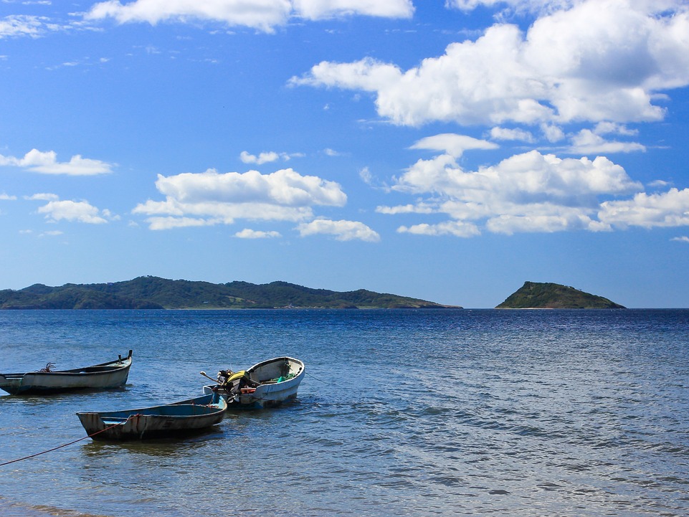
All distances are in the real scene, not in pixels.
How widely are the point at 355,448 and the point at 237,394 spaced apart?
29.3 ft

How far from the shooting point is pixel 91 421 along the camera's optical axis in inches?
856

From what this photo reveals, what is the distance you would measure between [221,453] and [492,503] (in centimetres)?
914

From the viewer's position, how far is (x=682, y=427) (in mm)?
22940

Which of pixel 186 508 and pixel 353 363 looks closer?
pixel 186 508

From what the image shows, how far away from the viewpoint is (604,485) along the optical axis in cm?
1617

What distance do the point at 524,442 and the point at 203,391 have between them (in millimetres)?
17773

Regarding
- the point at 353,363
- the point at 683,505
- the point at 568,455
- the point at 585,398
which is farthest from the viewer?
the point at 353,363

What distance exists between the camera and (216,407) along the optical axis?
81.5 ft

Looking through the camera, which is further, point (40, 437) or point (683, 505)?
point (40, 437)

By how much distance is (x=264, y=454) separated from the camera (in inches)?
801

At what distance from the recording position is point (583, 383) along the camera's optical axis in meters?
35.6

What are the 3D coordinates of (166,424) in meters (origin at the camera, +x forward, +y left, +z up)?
(22.04, 5.79, -5.45)

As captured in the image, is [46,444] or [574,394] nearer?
[46,444]

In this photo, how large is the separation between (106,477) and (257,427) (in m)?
7.87

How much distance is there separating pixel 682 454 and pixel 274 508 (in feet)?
40.9

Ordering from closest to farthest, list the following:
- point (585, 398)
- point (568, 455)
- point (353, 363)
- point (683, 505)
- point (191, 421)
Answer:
point (683, 505) → point (568, 455) → point (191, 421) → point (585, 398) → point (353, 363)

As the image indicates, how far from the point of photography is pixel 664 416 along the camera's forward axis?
2507cm

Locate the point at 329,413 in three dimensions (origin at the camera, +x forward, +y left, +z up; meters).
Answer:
(27.45, 0.60, -6.43)

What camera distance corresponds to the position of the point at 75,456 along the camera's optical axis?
2017cm

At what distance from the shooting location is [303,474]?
1794 cm

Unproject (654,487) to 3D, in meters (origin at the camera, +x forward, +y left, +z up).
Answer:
(15.99, -7.74, -5.73)

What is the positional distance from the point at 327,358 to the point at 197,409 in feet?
96.4
